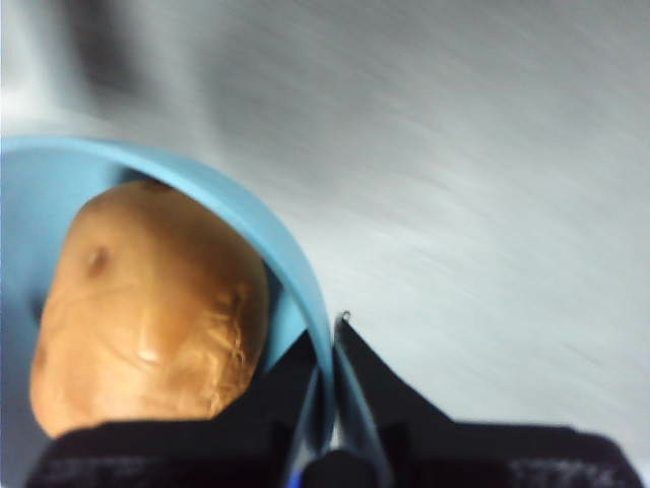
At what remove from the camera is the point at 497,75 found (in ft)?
0.664

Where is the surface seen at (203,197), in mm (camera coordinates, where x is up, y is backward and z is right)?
(9, -95, -27)

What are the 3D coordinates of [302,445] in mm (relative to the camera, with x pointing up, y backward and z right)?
(-37, -83, -6)

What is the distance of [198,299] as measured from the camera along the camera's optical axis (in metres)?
0.118

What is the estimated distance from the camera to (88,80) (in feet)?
0.819

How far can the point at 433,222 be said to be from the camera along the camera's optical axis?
0.224m

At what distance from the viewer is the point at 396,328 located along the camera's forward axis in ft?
0.805

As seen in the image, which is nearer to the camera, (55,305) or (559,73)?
(55,305)

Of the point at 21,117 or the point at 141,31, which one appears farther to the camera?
the point at 21,117

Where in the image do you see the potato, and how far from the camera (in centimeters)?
(153, 305), 11.3 centimeters

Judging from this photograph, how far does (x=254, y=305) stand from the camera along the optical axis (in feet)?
0.427

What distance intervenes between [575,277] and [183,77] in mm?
218

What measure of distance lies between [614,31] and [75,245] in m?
0.214

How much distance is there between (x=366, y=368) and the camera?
0.327 ft

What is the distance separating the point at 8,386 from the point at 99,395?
0.194 feet

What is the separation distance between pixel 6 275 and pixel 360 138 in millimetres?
152

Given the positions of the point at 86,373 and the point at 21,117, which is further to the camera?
the point at 21,117

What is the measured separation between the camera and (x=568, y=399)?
23.6cm
